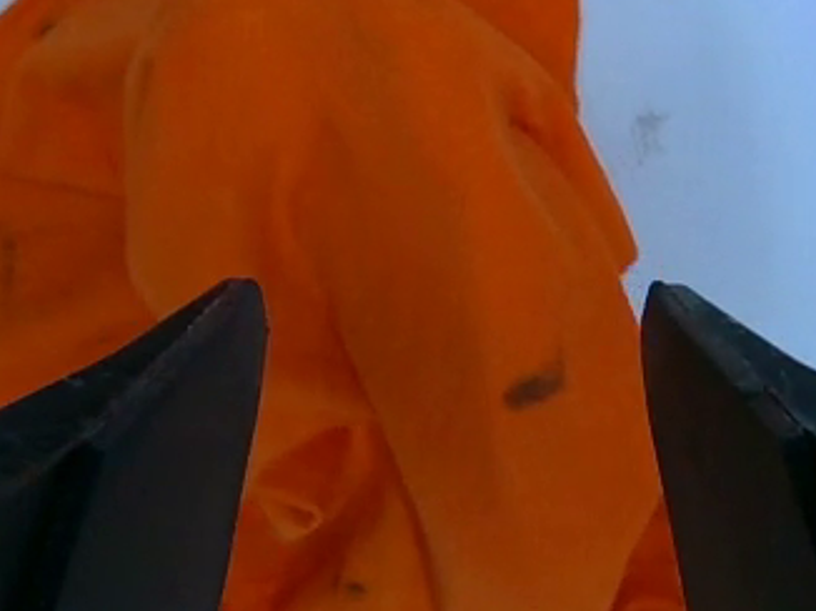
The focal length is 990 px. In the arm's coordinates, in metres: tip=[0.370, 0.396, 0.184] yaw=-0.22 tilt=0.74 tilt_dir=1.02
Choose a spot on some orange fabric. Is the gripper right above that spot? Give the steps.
Orange fabric: pixel (316, 103)
Spot straight below the gripper: (345, 189)
Error right in the image ~ -0.007 m
Error up in the image ~ 0.020 m
Image right, in the arm's axes = (cos(yaw), sin(yaw)) = (cos(-0.22), sin(-0.22)) = (0.976, -0.218)
Image up, in the arm's axes = (-sin(yaw), cos(yaw)) = (0.218, 0.976)
Move = error right * image right + error up * image up = -0.007 * (0.976, -0.218) + 0.020 * (0.218, 0.976) = (-0.002, 0.021) m
Goal = tip + move = (0.370, 0.396) + (-0.002, 0.021) = (0.368, 0.417) m
Distance to move = sqrt((-0.002)**2 + 0.021**2) = 0.021 m
Lined up (within 0.02 m)? 0.021 >= 0.02, so no
